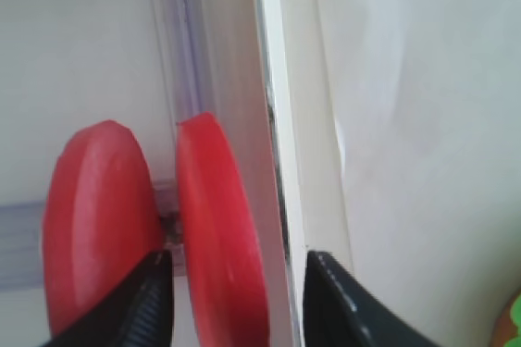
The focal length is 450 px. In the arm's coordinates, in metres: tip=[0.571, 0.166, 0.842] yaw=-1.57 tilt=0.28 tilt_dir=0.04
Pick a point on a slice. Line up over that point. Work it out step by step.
Slice: pixel (102, 226)
Going straight down, the gripper lands at: (240, 269)
Offset right in the picture ≈ -0.031 m
Offset up in the picture ≈ 0.016 m
Picture right, in the arm's axes = (cos(yaw), sin(yaw)) = (cos(-1.57), sin(-1.57)) = (0.001, -1.000)
Picture up, in the arm's axes = (-sin(yaw), cos(yaw)) = (1.000, 0.001)
Move = offset right × picture right + offset up × picture up = -0.031 × (0.001, -1.000) + 0.016 × (1.000, 0.001) = (0.016, 0.031) m
Goal = tip + move = (0.571, 0.166) + (0.016, 0.031) = (0.587, 0.197) m
Length of the move = √(0.016² + 0.031²) = 0.035 m
Lined up to begin with (within 0.02 m)? 0.035 ≥ 0.02, so no
